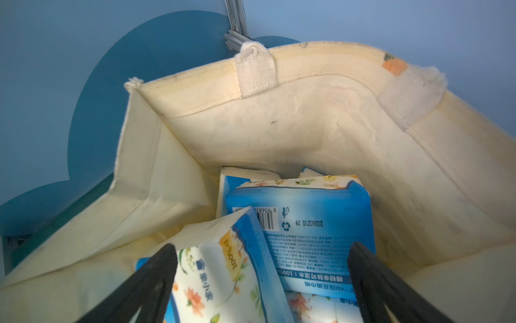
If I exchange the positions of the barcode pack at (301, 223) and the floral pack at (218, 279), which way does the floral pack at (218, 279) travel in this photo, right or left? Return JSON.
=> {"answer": "right"}
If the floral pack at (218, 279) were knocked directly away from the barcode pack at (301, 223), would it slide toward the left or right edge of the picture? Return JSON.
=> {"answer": "left"}
